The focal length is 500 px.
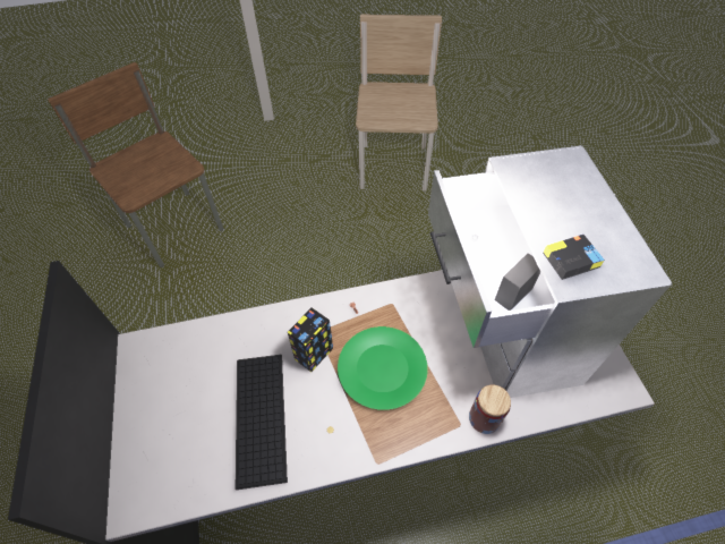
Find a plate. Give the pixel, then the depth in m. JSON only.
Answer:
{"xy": [382, 367], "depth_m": 1.442}

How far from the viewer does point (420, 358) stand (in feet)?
4.745

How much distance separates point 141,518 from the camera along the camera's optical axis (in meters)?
1.221

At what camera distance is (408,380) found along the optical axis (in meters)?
1.416

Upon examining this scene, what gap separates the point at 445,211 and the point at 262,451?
2.531ft

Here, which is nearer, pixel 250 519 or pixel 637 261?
pixel 637 261

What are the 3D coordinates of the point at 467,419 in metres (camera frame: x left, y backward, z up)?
(-0.285, -1.355, -0.403)

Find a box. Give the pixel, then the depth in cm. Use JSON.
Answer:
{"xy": [518, 282], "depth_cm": 108.3}

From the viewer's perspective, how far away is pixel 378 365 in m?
1.446

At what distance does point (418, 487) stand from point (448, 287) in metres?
0.933

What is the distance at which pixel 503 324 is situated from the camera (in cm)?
104.1

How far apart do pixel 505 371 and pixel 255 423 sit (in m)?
0.679

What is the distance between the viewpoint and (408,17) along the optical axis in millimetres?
2558

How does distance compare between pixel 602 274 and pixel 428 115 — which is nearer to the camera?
pixel 602 274

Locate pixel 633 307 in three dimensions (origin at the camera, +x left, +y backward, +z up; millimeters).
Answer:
(-575, -1055, -76)

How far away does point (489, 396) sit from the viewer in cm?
124.8

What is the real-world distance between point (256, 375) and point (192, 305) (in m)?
1.276

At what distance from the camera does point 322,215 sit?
114.24 inches

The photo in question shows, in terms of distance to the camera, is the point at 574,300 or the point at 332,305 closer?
the point at 574,300
